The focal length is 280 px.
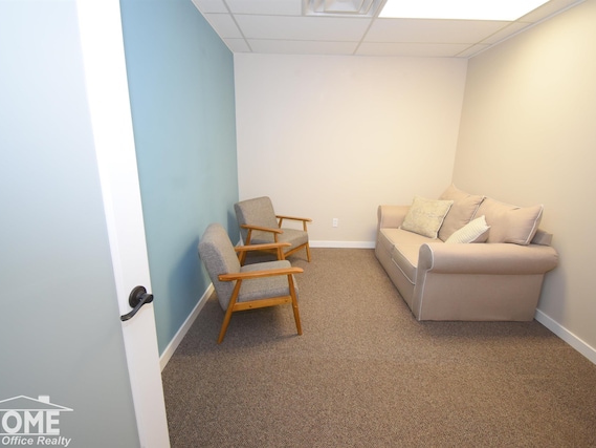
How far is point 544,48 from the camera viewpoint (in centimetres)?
234

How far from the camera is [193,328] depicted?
224 centimetres

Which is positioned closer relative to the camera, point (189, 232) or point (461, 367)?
point (461, 367)

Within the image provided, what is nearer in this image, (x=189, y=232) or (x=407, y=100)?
(x=189, y=232)

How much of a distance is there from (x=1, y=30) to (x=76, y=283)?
650mm

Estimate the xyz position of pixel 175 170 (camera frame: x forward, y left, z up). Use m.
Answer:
(1.97, 0.85, 0.37)

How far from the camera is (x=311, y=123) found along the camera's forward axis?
11.9 ft

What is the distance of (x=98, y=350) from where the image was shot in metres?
0.87

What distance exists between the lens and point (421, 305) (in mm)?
2270

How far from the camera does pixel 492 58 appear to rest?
2967 mm

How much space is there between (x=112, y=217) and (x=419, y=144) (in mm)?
3716

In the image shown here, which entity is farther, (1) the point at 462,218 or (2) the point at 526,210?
(1) the point at 462,218

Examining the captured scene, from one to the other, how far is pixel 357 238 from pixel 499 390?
2505mm

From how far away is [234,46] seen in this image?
10.5 feet

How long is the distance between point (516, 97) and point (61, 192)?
3469 mm

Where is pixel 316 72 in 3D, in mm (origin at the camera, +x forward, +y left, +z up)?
(3465, -236, 1856)

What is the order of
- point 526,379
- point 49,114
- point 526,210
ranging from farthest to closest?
point 526,210, point 526,379, point 49,114

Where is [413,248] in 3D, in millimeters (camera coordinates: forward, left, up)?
(2719, -1122, -233)

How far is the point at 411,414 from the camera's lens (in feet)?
4.97

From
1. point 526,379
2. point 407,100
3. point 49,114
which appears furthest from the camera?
point 407,100

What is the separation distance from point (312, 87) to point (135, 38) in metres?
2.39

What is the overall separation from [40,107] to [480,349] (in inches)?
104

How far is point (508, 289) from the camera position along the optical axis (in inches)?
87.3
